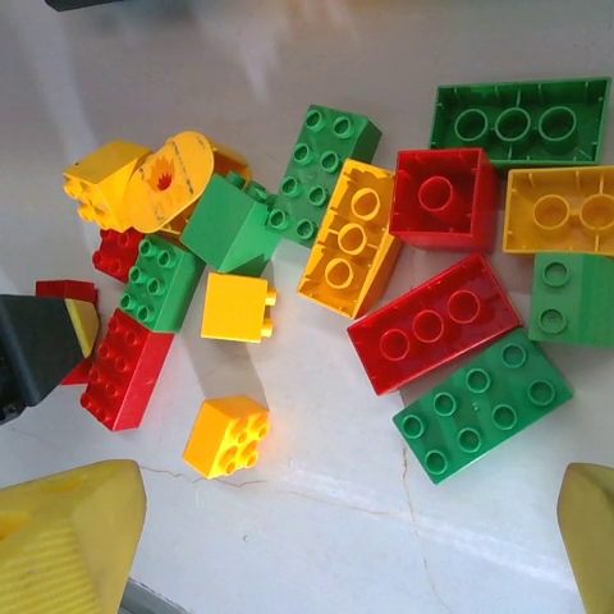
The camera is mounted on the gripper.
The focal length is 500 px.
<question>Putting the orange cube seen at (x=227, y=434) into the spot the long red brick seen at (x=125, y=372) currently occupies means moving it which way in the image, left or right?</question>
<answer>left</answer>
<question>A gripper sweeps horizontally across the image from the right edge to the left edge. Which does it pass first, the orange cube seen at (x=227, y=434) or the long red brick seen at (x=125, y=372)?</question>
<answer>the orange cube</answer>
